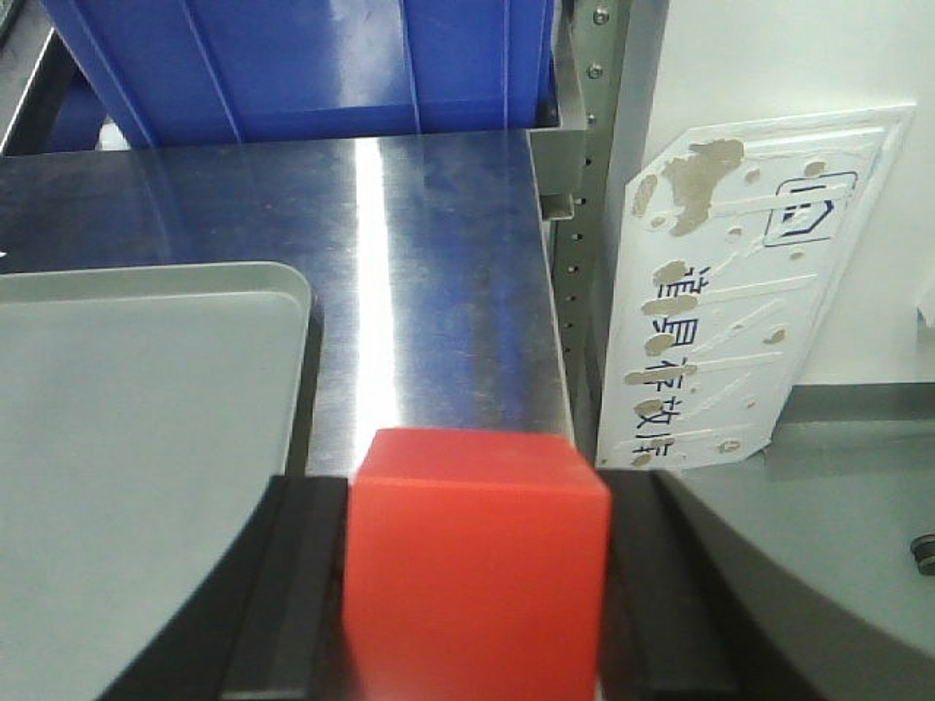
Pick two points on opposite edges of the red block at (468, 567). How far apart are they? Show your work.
Actual size ~ 3.1 cm
Edges: (345, 561), (606, 574)
Apparent size = sqrt((606 - 345)**2 + (574 - 561)**2) = 261 px
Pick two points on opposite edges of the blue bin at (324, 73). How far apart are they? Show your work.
Actual size ~ 31.8 cm
Edges: (84, 73), (552, 73)
Apparent size = 552 - 84 = 468 px
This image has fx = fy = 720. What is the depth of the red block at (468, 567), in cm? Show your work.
Distance = focal length * actual size / apparent size = 720 * 3.1 / 261 = 8.6 cm
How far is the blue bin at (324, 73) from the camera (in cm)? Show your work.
Distance = focal length * actual size / apparent size = 720 * 31.8 / 468 = 48.9 cm
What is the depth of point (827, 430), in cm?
127.7
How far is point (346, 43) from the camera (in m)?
0.485
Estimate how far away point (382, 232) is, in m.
0.459
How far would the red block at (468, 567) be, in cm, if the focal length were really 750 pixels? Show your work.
Distance = focal length * actual size / apparent size = 750 * 3.1 / 261 = 8.9 cm
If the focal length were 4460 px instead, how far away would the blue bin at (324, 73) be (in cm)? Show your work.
Distance = focal length * actual size / apparent size = 4460 * 31.8 / 468 = 303.1 cm
